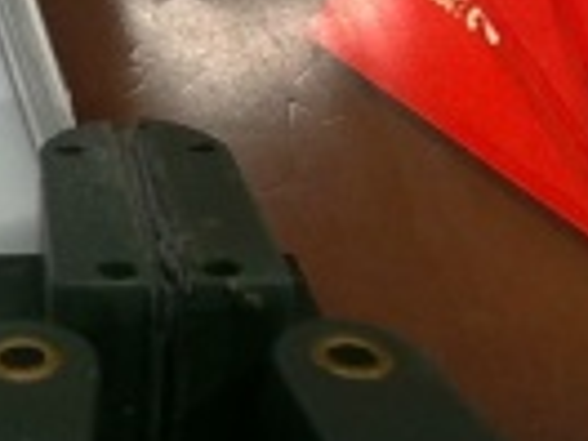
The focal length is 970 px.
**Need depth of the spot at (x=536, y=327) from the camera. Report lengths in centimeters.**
12.9 cm.

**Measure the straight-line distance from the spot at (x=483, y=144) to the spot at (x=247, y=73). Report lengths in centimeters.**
3.4 cm.

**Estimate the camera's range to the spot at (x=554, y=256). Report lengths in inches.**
5.2 in.

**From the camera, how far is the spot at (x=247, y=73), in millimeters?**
115 mm.

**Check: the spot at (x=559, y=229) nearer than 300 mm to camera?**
Yes.

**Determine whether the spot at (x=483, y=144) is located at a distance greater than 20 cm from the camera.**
No.

